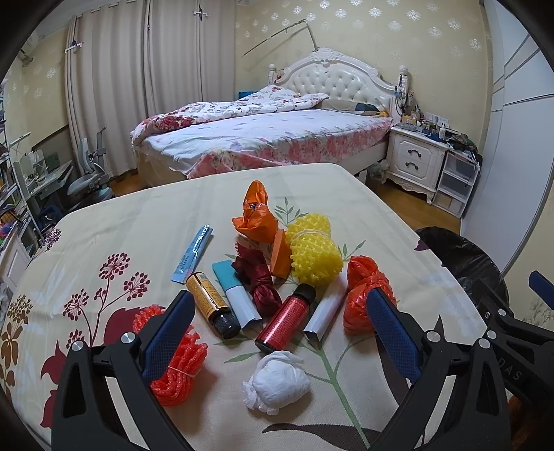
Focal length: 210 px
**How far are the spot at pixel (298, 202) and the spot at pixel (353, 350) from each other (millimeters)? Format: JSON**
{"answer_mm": 244}

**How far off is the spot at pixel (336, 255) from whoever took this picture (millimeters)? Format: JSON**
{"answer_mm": 187}

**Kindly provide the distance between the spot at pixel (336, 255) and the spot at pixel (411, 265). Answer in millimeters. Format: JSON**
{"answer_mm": 119}

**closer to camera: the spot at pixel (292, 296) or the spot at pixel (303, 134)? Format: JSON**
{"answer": "spot at pixel (292, 296)"}

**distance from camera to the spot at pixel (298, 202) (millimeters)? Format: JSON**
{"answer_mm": 344}

